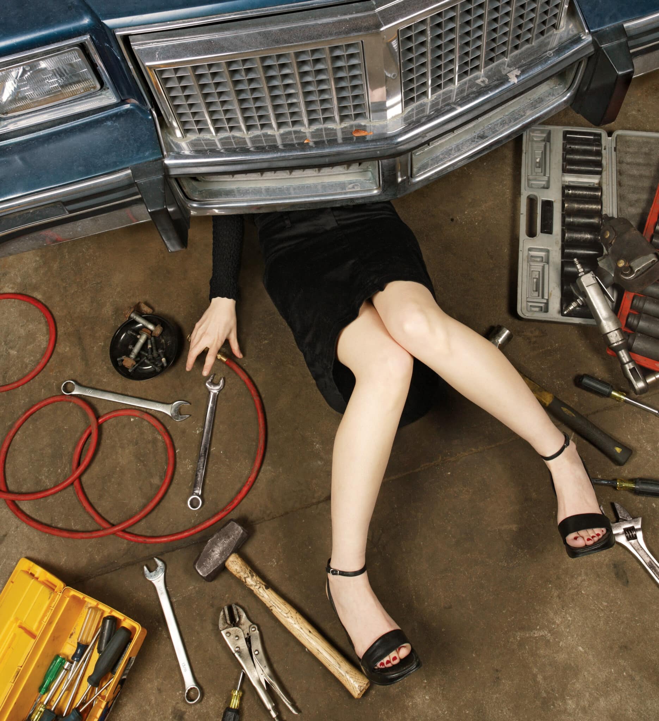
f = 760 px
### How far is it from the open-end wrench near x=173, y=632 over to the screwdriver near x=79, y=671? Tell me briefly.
I get 0.5 feet.

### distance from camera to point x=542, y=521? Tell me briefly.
Looks like 4.3 feet.

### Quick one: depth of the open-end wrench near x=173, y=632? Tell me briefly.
I'd say 4.2 feet.

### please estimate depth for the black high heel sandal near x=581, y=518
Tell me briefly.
Its depth is about 3.9 feet.

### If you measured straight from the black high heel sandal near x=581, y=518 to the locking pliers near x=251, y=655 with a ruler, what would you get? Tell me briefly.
The distance is about 1.9 feet.

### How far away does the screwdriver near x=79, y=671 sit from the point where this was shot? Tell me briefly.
Depth: 4.0 feet.

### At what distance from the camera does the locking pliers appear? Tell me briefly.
Estimated at 4.1 feet.

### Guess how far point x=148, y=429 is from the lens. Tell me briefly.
I'd say 4.6 feet.

